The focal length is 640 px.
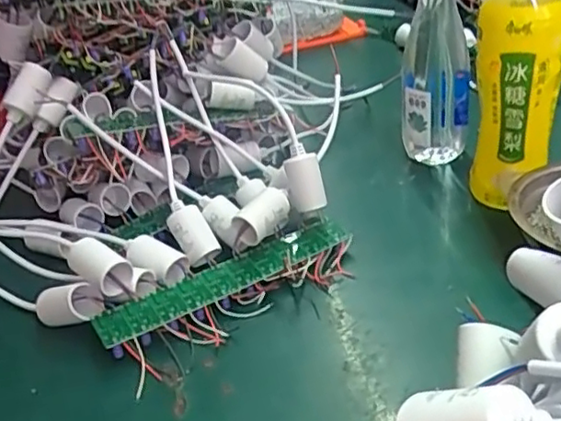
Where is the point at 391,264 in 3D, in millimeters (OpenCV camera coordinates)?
(86, 42, 493)

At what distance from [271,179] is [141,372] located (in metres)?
0.196

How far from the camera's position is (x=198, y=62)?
62.2 cm

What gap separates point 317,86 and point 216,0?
244 mm

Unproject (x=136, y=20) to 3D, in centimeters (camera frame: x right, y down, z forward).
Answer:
(-13.4, -17.7, 59.4)

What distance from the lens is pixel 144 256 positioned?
49.9 centimetres

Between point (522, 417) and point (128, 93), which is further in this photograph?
point (128, 93)

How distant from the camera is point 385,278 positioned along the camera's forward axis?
1.564 feet

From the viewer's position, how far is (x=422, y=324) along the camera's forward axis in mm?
428

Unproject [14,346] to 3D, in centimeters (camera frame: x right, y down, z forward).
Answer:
(-19.2, 9.8, 46.2)

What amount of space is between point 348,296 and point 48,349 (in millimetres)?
216

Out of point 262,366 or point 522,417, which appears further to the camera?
point 262,366

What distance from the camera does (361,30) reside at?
96.1 cm

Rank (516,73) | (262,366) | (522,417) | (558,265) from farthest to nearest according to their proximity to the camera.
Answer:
(516,73), (262,366), (558,265), (522,417)

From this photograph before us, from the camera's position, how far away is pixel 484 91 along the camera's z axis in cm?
48.7

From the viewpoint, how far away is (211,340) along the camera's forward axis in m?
0.439

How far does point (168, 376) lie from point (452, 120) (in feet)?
1.163

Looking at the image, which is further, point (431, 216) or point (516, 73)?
point (431, 216)

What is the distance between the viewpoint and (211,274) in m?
0.475

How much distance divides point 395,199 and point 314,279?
133mm

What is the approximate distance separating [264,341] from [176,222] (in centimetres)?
12.6

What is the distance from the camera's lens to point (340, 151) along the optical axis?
66.6cm

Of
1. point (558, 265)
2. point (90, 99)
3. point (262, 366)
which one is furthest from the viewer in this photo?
point (90, 99)
